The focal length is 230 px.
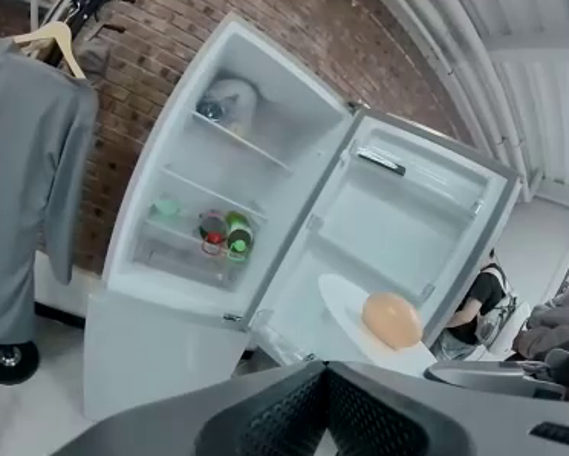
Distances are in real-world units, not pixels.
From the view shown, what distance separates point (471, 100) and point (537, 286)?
1.947 metres

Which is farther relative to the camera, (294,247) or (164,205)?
(164,205)

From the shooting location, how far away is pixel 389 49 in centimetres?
117.8

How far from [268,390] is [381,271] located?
0.505 meters

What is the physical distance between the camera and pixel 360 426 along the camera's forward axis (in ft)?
0.224

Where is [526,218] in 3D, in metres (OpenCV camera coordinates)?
(2.637, -0.183, 1.715)

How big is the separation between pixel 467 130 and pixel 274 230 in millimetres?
2045

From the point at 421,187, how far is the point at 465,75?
1.496m

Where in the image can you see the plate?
(343, 305)

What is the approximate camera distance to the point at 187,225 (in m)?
1.013

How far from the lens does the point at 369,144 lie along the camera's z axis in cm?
59.7

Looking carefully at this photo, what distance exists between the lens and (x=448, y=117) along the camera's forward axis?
1.494m

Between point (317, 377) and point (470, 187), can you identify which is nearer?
point (317, 377)

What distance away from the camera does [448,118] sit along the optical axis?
4.920 ft

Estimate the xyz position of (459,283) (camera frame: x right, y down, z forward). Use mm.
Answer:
(401, 125, 427)

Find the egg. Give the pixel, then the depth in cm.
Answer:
(390,319), 16.5 cm

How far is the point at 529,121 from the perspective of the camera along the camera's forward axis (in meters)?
1.231

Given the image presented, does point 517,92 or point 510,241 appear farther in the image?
point 510,241

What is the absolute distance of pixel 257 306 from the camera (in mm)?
694
